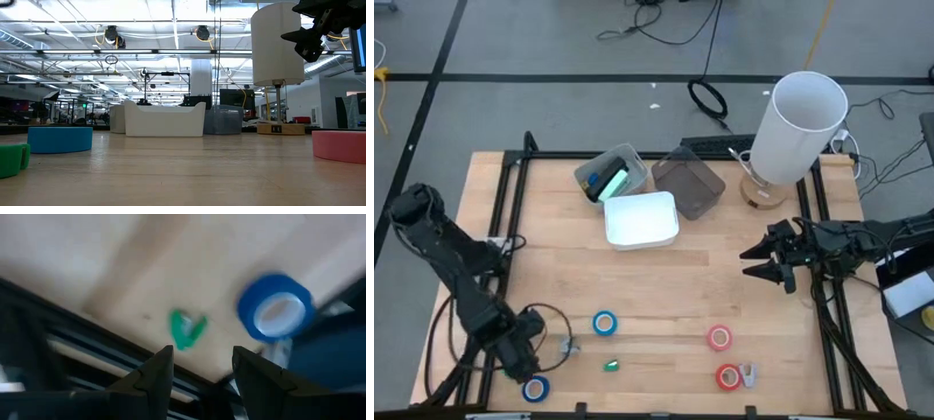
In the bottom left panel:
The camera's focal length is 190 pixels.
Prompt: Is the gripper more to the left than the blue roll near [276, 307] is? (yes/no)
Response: Yes

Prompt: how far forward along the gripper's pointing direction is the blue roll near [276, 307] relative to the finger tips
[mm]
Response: 58 millimeters

